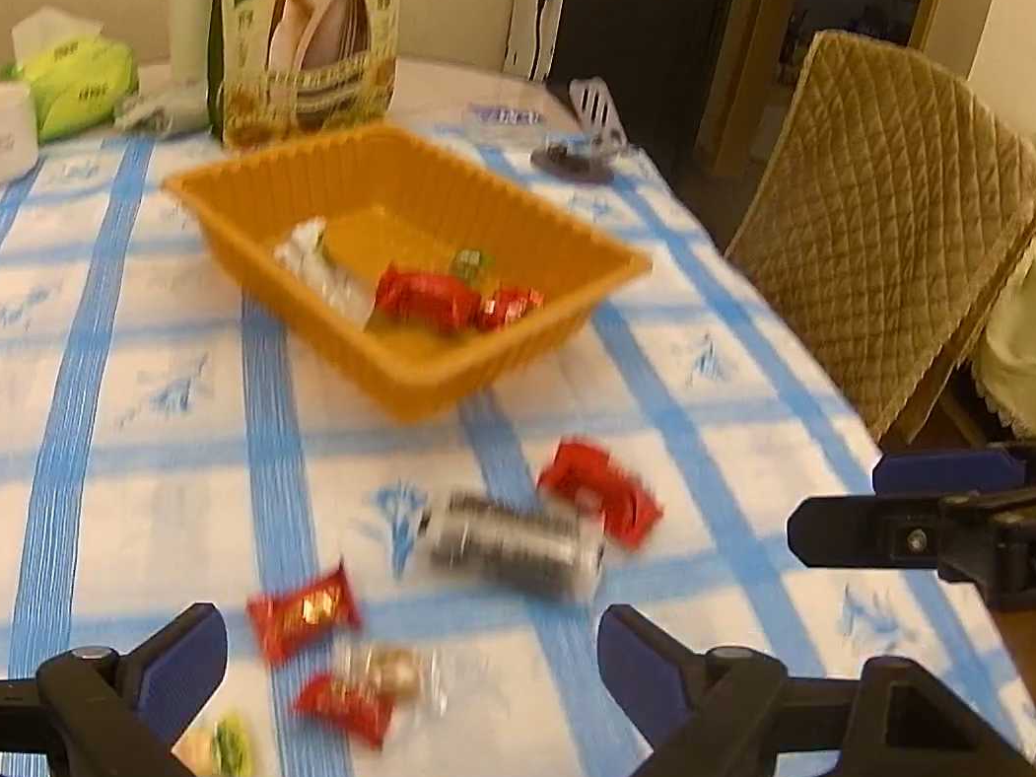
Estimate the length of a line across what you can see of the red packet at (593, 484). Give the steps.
True size ≈ 6.6 cm
Opposite edges: (553, 455), (653, 527)
Apparent size = √((653 − 553)² + (527 − 455)²) = 123 px
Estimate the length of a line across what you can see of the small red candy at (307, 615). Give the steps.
True size ≈ 4.6 cm
Opposite edges: (256, 637), (354, 597)
Apparent size = √((354 − 256)² + (637 − 597)²) = 106 px
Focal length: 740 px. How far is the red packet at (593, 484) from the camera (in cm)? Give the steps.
Depth = focal length × true size / apparent size = 740 × 6.6 / 123 = 39.7 cm
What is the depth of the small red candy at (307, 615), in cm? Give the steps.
Depth = focal length × true size / apparent size = 740 × 4.6 / 106 = 32.1 cm
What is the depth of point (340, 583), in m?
0.316
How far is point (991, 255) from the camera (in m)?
0.646
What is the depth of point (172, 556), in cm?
33.5
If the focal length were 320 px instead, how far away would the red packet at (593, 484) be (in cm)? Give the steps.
Depth = focal length × true size / apparent size = 320 × 6.6 / 123 = 17.2 cm
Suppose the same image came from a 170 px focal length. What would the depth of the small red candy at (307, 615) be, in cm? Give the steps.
Depth = focal length × true size / apparent size = 170 × 4.6 / 106 = 7.4 cm
